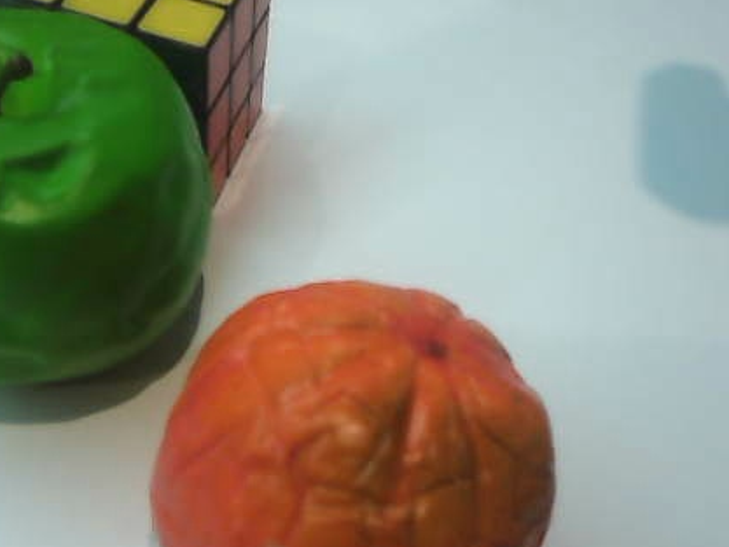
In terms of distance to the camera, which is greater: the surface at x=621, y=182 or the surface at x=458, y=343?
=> surface at x=621, y=182
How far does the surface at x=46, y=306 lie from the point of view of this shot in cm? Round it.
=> 15
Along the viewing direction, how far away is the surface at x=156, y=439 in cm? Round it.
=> 18
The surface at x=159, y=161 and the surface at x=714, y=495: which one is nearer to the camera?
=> surface at x=159, y=161
